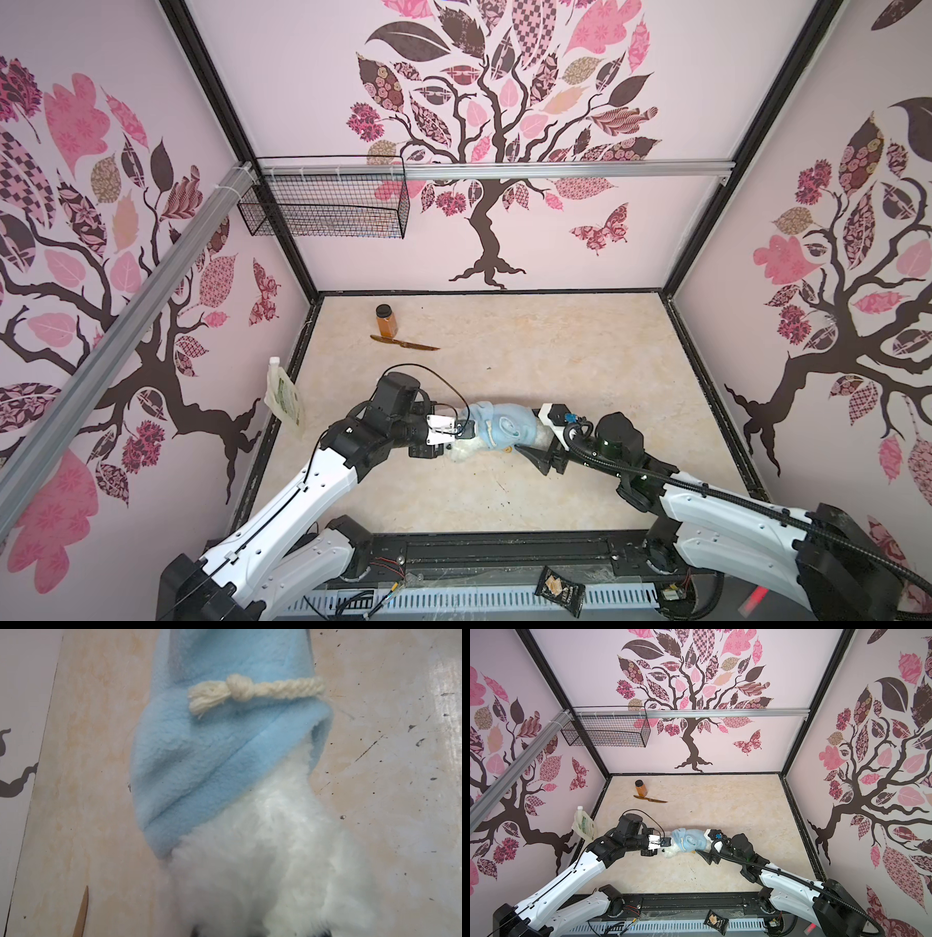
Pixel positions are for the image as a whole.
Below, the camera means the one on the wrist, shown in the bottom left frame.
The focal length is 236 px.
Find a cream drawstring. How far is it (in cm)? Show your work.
Pixel: (255, 691)
Edges: (189, 700), (320, 677)
Size in the image = √((320 - 189)² + (700 - 677)²) = 133 px
Real size ≈ 5.0 cm
Depth = focal length · real size / size in the image = 236 · 5.0 / 133 = 8.9 cm
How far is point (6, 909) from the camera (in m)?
0.471
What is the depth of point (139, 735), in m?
0.093
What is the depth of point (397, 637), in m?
0.233
